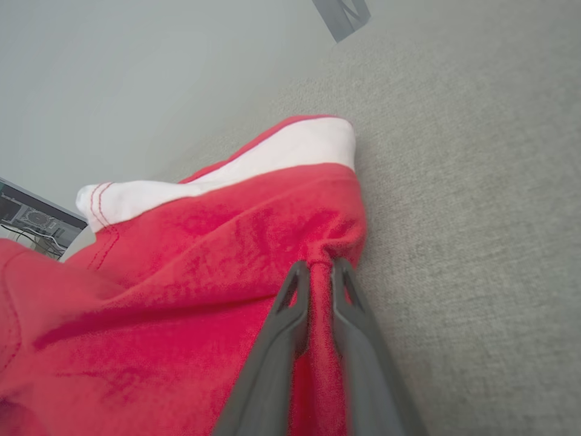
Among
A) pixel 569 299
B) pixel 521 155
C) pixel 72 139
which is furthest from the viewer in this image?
pixel 72 139

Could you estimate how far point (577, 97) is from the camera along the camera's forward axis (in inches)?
3.68

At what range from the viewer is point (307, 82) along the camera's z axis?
0.790 ft

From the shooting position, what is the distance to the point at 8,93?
671 millimetres

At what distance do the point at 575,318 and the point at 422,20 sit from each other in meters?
0.19

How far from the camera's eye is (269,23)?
53.5 centimetres

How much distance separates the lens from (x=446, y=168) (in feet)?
0.36

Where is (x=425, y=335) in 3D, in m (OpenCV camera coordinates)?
(0.041, 0.036, 0.086)

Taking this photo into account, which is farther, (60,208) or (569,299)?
(60,208)

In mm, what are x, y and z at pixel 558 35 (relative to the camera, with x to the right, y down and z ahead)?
(107, -74, 112)

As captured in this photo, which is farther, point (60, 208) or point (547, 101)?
point (60, 208)

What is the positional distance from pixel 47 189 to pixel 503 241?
3.713 ft

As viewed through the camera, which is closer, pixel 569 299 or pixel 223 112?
pixel 569 299

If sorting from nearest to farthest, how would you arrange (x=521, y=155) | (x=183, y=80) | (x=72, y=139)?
(x=521, y=155)
(x=183, y=80)
(x=72, y=139)

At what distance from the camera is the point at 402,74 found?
0.16m

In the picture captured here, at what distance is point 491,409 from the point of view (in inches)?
2.63

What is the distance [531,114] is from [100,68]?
2.404ft

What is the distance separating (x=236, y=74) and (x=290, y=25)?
140 millimetres

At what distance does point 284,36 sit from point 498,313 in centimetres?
58.9

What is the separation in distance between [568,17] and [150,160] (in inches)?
33.03

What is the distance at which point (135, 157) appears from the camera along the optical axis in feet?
2.64

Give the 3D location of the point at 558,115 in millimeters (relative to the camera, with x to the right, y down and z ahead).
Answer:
(91, -35, 94)

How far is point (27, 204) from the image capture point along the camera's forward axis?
1.35m
